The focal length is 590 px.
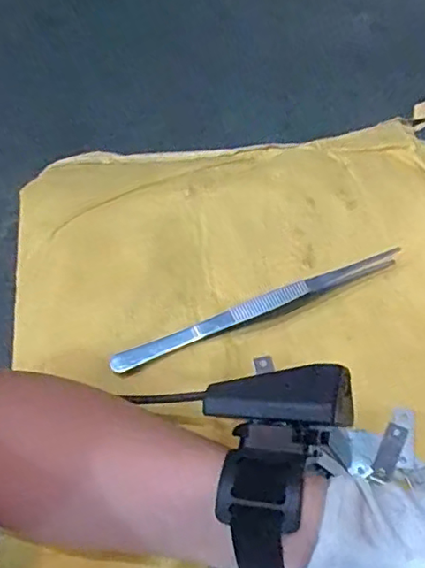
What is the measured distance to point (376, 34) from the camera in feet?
5.094

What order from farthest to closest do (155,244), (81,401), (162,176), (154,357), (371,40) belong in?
(371,40) > (162,176) > (155,244) > (154,357) > (81,401)

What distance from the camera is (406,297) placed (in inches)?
14.79

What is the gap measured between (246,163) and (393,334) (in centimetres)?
17.4

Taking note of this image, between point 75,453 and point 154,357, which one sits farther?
point 154,357

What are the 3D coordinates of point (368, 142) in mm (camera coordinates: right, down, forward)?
(116, -105, 444)

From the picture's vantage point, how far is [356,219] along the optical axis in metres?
0.396

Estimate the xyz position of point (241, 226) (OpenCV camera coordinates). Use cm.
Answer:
(2.0, -3.9, 40.3)

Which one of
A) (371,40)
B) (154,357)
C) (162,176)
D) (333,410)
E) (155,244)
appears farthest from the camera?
(371,40)

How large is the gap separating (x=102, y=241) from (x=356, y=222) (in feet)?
0.563

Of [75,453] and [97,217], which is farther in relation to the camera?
[97,217]

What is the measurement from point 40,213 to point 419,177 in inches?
10.78

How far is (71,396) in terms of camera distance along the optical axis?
300mm

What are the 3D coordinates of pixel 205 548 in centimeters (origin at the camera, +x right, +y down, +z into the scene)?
(-0.3, 11.7, 25.5)

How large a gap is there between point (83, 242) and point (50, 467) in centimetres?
17.5

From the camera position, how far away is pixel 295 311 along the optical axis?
37.0cm

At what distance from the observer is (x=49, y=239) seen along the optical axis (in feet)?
1.374

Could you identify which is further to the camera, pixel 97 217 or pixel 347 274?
pixel 97 217

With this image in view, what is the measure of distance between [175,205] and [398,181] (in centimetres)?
15.4

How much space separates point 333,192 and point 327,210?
1.4 cm

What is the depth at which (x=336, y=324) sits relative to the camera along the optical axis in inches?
14.39

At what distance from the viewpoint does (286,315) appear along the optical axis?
1.211 feet

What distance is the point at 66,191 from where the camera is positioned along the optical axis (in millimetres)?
450
